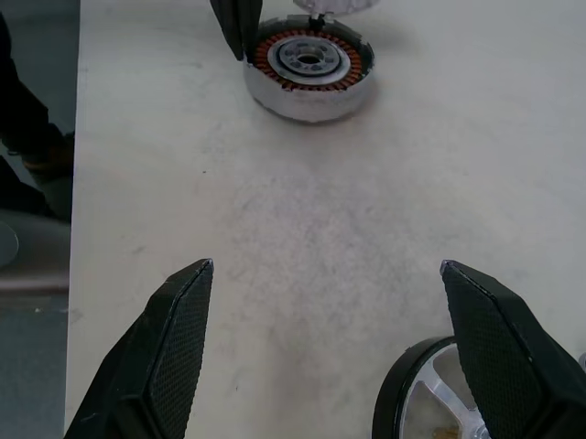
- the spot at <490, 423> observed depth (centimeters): 7.7
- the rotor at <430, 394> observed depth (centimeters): 14.2
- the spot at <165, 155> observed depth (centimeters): 21.6
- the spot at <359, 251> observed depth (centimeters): 19.0
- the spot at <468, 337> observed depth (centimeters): 8.9
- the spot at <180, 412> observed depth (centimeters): 7.4
